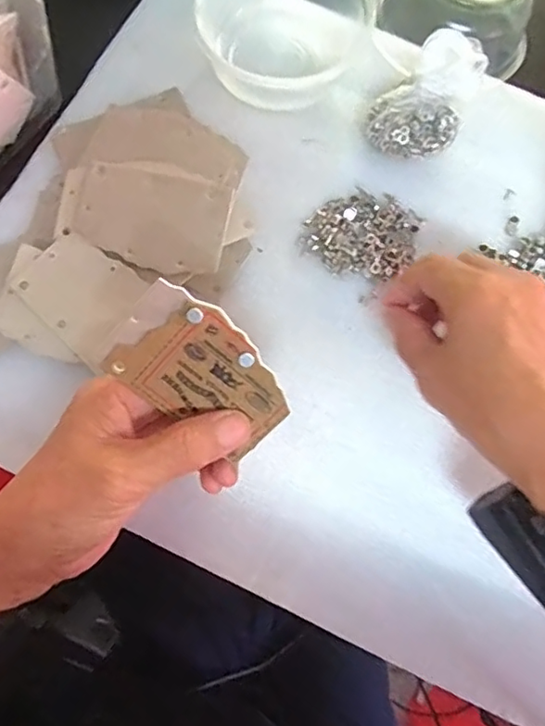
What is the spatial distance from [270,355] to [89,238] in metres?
0.124

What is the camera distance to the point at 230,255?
0.358m

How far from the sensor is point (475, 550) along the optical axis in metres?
0.317

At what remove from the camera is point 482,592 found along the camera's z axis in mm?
314

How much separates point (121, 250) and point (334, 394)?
5.83 inches

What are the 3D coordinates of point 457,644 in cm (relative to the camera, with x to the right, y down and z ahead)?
(9.9, 15.1, 31.3)

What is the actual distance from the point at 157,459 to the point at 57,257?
5.90 inches

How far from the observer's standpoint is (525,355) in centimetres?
24.2

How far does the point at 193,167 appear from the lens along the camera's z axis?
0.349 m

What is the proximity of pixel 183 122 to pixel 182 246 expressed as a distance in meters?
0.087

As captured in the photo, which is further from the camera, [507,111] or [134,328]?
[507,111]

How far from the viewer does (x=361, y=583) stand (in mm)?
318

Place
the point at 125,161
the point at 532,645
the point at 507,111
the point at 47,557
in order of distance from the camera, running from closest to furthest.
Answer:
the point at 47,557 → the point at 532,645 → the point at 125,161 → the point at 507,111

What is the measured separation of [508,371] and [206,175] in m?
0.209

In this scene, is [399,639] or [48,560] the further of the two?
[399,639]

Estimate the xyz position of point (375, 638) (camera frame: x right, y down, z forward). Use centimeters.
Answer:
(5.5, 14.8, 31.2)

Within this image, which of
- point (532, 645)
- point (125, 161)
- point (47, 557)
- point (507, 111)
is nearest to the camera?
point (47, 557)

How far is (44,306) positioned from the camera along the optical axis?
0.331 metres

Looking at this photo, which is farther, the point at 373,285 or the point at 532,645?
the point at 373,285

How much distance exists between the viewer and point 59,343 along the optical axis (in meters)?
0.332

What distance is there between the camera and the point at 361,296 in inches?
14.08

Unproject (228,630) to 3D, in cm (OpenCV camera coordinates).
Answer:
(-3.4, 20.6, 44.9)

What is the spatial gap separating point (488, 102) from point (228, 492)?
1.033ft
